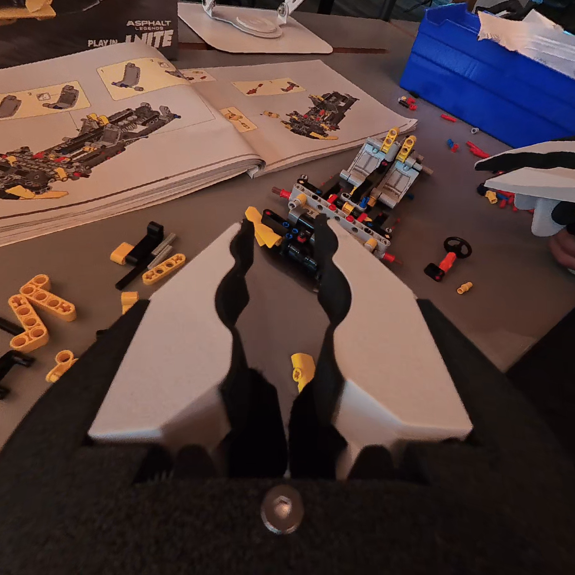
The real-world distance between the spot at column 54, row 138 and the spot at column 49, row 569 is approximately 12 inches.
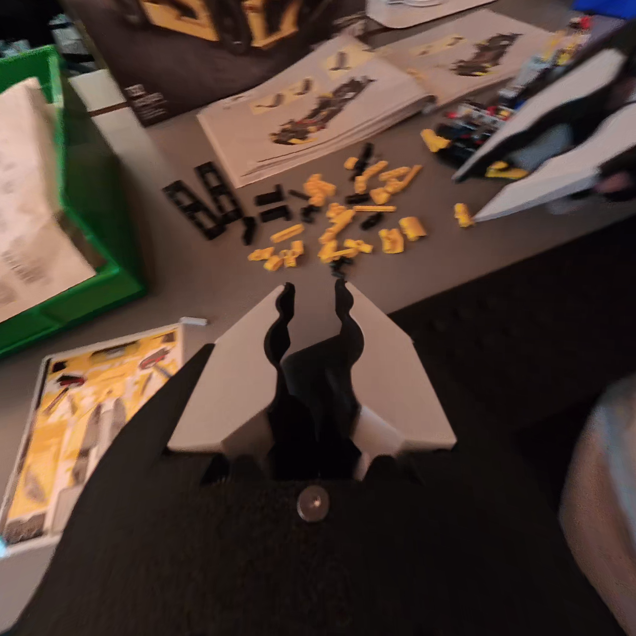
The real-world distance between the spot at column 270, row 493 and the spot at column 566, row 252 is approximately 10 inches.
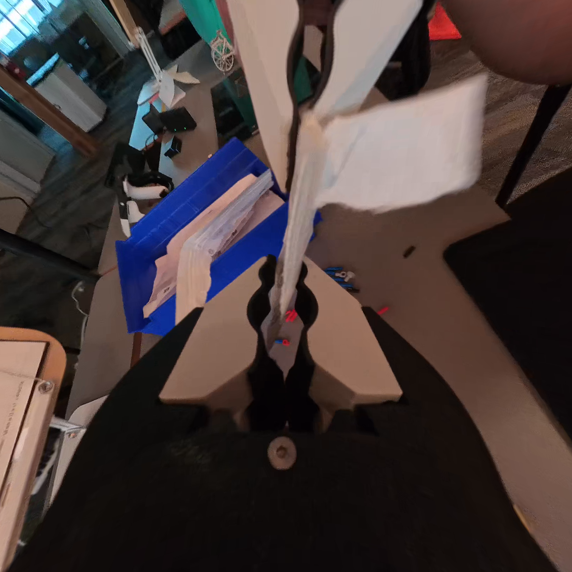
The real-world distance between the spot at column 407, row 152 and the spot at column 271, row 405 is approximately 12 inches.
